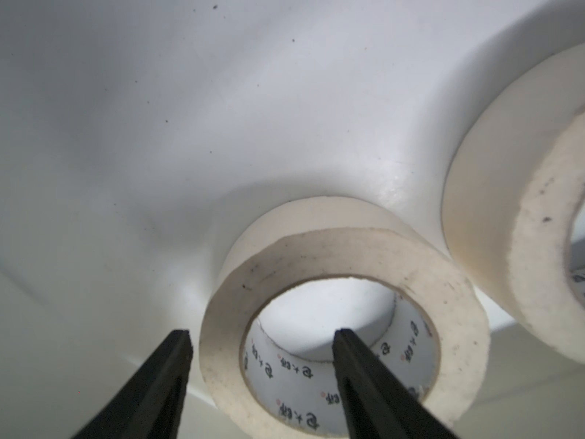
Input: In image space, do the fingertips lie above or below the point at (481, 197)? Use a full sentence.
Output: In the shot, the fingertips are below the point at (481, 197).
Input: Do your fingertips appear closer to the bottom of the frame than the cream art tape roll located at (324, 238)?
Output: Yes.
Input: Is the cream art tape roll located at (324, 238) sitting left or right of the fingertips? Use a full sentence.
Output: For alignment with the cream art tape roll located at (324, 238), the direction of travel is right.
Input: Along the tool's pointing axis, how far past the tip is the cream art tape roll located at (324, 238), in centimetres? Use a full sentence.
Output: The along-axis distance from the fingertips to the cream art tape roll located at (324, 238) works out to 0.8 cm.
